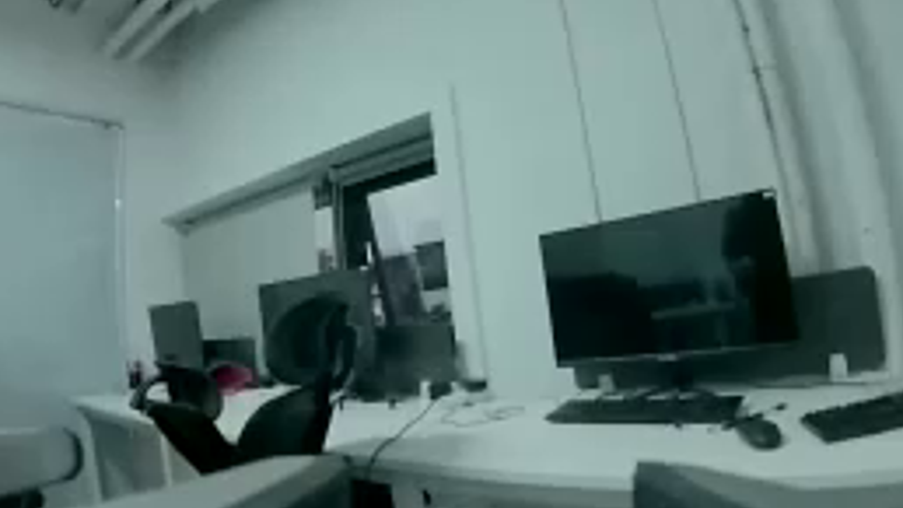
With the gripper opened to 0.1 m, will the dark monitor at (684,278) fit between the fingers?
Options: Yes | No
No

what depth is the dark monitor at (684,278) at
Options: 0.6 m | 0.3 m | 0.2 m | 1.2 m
1.2 m

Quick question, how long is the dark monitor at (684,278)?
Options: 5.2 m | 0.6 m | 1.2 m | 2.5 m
0.6 m

